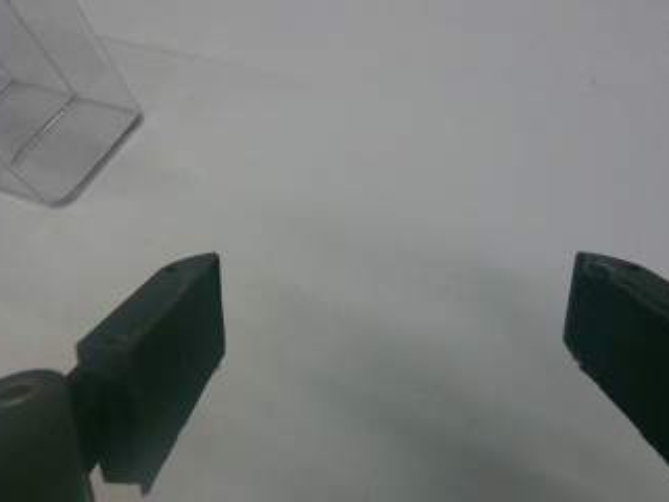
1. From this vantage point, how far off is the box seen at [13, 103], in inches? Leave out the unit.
9.0
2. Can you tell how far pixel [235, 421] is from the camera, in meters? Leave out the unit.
0.134
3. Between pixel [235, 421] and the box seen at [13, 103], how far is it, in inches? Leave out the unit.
8.0
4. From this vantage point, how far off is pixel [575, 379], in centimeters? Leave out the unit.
12.7
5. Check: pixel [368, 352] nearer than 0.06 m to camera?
no
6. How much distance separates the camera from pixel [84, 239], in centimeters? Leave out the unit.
17.9
